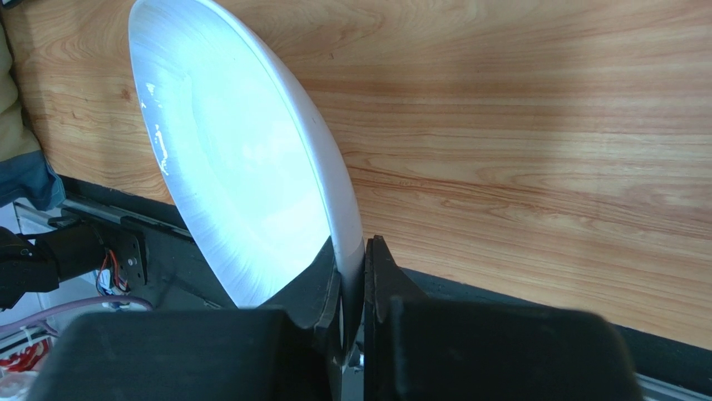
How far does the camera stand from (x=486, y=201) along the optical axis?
0.721ft

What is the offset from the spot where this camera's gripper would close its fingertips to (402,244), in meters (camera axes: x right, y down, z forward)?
(0.037, 0.015, 0.108)

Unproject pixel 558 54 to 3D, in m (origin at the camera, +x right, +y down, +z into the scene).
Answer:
(0.107, -0.075, 0.184)

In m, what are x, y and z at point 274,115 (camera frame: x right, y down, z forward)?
(-0.039, -0.043, 0.183)

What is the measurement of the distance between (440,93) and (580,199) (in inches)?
3.88

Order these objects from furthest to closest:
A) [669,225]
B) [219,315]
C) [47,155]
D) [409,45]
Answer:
[47,155], [409,45], [669,225], [219,315]

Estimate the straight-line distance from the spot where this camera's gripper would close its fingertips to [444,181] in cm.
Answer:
10.5

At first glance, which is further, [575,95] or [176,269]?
[176,269]

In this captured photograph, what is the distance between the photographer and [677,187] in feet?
0.564

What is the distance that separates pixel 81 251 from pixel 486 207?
18.82 inches

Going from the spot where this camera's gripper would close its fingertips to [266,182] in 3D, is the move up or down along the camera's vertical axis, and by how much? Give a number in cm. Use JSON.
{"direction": "up", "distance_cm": 2.7}

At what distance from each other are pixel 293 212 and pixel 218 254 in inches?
2.88

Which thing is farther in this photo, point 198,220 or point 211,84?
point 198,220

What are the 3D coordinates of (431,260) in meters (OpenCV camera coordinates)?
(0.056, 0.043, 0.249)

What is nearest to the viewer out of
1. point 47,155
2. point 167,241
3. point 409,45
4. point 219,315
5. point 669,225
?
point 219,315

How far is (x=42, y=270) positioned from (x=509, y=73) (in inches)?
19.79

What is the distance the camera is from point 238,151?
211 mm

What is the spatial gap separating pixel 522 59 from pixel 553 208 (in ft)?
0.276

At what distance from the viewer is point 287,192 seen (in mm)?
196

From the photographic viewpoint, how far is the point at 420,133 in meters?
0.231

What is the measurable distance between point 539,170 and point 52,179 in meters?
0.655

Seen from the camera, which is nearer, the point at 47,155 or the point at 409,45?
the point at 409,45

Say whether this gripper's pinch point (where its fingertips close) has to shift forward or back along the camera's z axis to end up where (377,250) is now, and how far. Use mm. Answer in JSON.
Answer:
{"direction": "back", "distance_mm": 32}

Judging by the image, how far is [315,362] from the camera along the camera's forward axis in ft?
0.177

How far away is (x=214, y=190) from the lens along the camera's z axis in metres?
0.235

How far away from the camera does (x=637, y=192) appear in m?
0.180

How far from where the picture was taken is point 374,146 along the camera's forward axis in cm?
25.0
